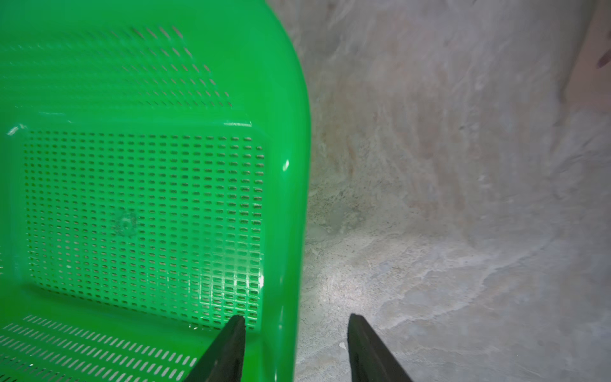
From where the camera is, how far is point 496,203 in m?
0.153

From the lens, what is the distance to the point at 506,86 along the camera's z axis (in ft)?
0.480

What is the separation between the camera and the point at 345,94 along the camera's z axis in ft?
0.550

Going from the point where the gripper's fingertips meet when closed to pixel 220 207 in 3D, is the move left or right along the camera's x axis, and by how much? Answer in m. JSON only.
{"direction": "left", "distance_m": 0.069}

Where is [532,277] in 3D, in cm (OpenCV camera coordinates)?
(16.9, 5.0, 15.2)

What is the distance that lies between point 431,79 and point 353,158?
7.5 cm

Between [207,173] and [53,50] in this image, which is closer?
[53,50]

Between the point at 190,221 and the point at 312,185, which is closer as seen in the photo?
the point at 312,185

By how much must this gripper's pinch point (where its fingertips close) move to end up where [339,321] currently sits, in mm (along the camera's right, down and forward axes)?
(36, 45, 88)

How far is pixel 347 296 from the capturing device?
0.592ft

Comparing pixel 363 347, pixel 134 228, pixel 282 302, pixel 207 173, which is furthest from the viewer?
pixel 134 228

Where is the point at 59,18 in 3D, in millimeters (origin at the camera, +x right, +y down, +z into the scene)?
(-105, -77, 95)

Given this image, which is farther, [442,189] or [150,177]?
[150,177]

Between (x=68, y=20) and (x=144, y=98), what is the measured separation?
6.4cm

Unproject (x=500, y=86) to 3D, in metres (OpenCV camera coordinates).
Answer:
(0.140, -0.074, 0.147)

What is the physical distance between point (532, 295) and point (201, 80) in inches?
10.33

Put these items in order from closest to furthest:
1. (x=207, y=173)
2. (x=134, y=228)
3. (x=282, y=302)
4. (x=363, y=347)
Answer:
(x=363, y=347) → (x=282, y=302) → (x=207, y=173) → (x=134, y=228)

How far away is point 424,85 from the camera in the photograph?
156mm

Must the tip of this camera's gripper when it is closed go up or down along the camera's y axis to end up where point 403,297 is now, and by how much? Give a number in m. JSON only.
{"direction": "down", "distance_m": 0.021}

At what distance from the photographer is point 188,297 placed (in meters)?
0.208

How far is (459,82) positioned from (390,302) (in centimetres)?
16.2

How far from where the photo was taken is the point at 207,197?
19.3cm

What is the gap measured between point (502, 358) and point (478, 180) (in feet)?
0.415

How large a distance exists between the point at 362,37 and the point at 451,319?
21.3 cm

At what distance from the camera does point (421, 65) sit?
0.155 meters

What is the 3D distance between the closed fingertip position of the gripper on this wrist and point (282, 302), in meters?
0.011

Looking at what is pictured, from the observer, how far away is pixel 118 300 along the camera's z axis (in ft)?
0.742
